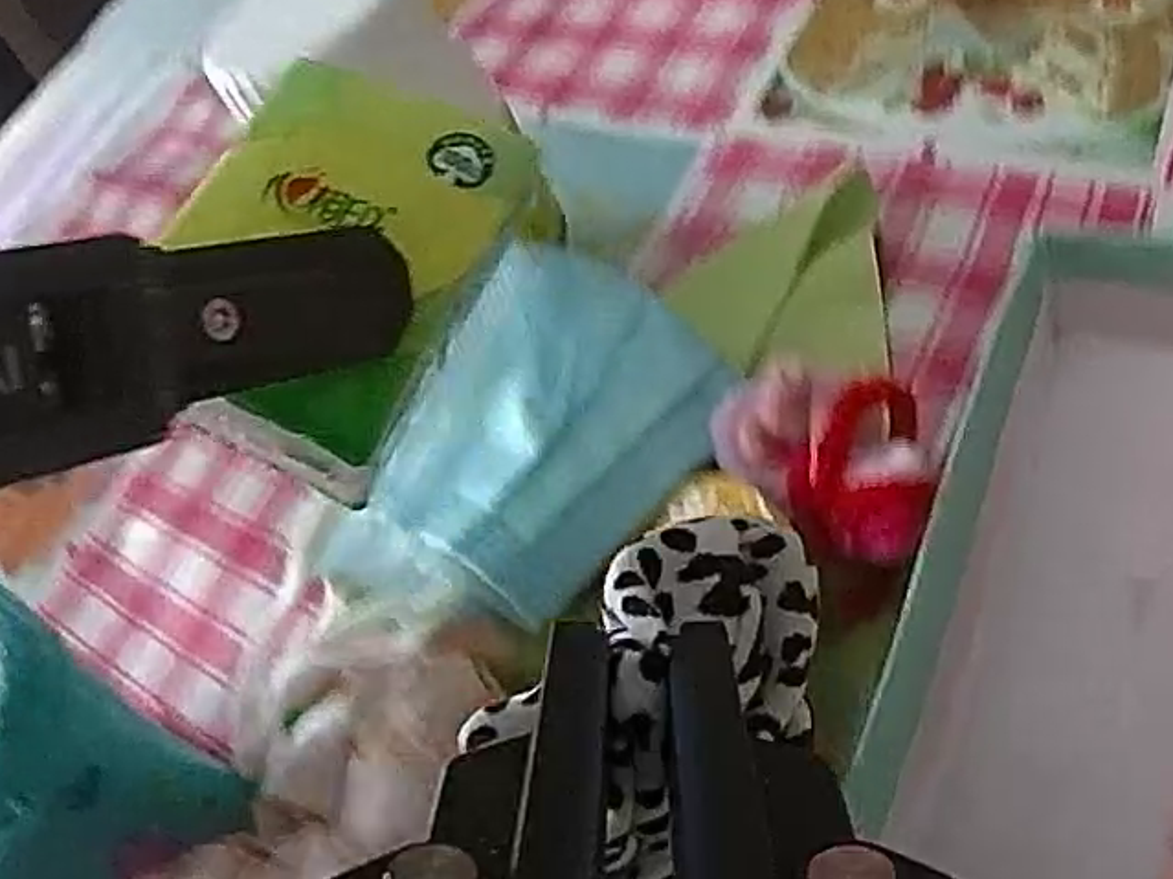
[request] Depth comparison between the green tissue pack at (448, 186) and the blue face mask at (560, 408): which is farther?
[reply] I think the blue face mask.
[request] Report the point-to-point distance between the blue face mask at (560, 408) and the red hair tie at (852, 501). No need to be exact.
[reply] My estimate is 6 centimetres.
